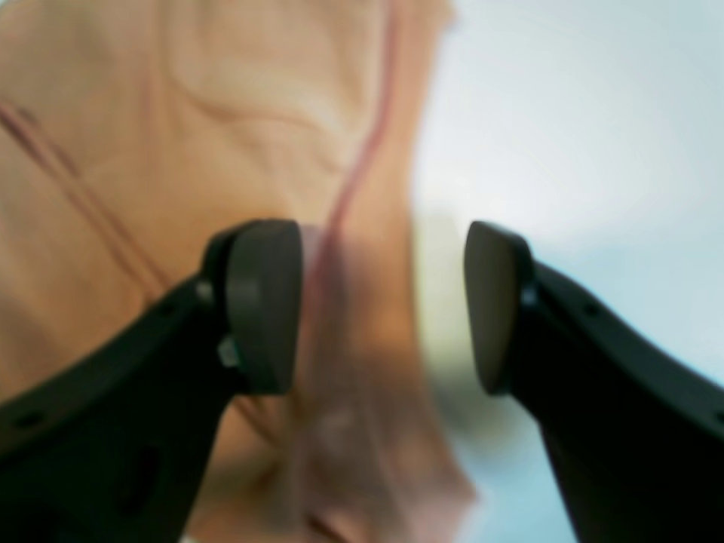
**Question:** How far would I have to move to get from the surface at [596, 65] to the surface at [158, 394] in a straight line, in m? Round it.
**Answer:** 0.13 meters

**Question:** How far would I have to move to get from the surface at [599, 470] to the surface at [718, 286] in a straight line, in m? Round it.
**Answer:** 0.08 meters

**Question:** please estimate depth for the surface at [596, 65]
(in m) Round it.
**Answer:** 0.11 meters

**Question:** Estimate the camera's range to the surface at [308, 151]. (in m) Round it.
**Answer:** 0.14 meters

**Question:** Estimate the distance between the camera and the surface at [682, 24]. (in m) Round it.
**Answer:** 0.10 meters

